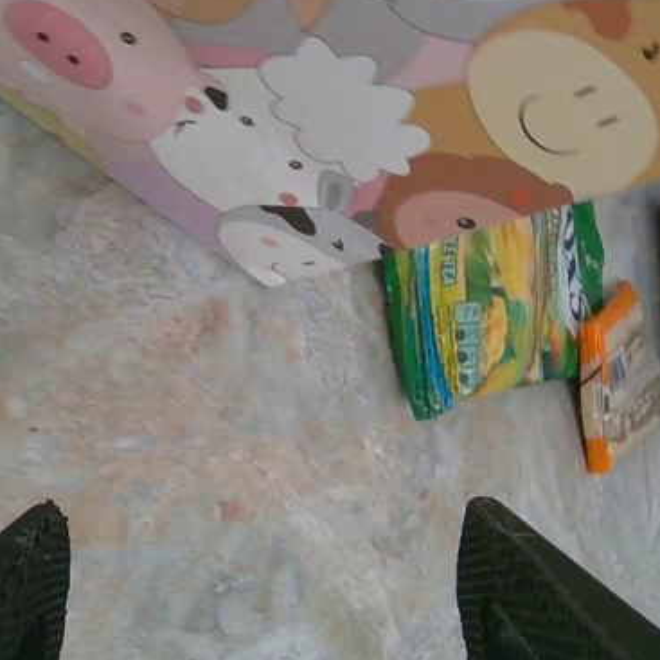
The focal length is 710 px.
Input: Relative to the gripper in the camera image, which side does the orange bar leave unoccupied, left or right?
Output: left
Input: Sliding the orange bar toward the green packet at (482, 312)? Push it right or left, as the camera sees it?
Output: left
